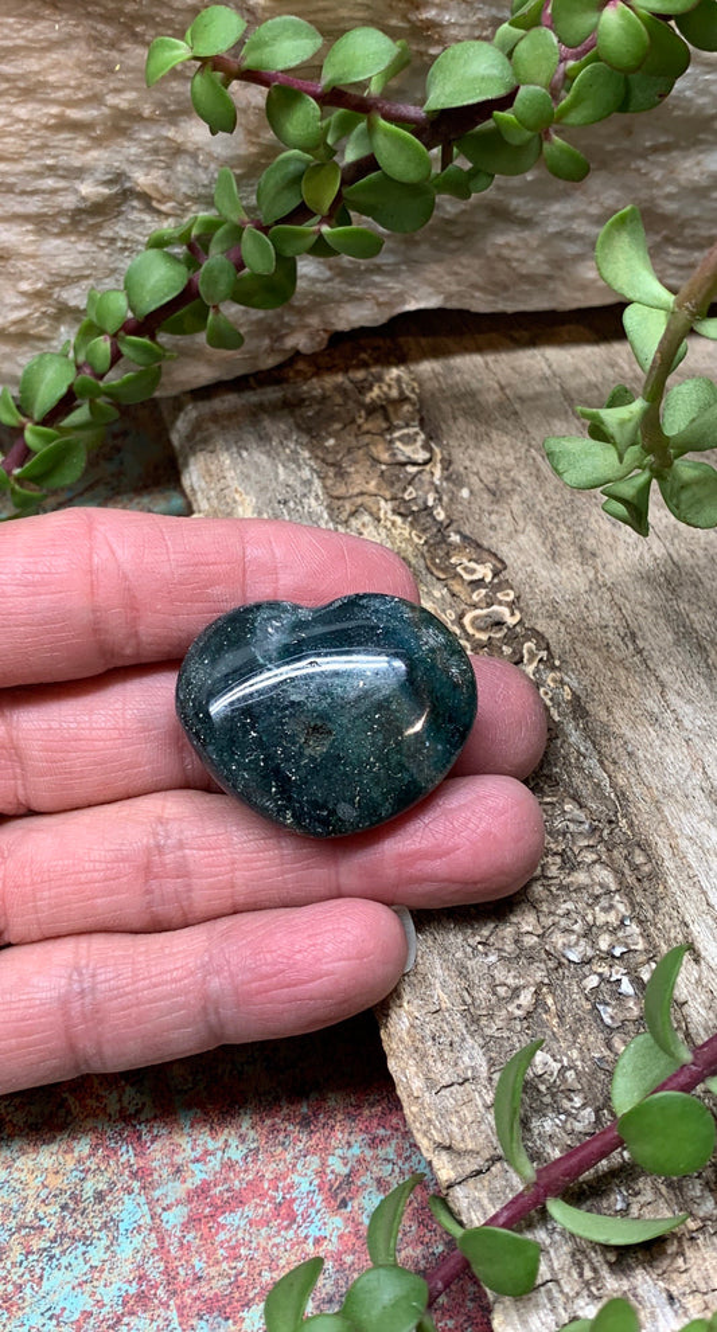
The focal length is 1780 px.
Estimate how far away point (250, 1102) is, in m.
0.28
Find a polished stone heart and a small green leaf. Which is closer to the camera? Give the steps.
Polished stone heart: pixel (327, 709), depth ≈ 25.4 cm
Small green leaf: pixel (513, 1110), depth ≈ 22.8 cm
Compare the depths: 22.8 < 25.4
Closer to the camera: small green leaf
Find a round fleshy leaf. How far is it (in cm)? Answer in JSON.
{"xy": [468, 75], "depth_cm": 24.7}
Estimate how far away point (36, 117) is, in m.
0.29
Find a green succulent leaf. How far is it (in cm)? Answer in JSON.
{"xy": [611, 1225], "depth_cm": 22.6}
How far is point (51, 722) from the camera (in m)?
0.28
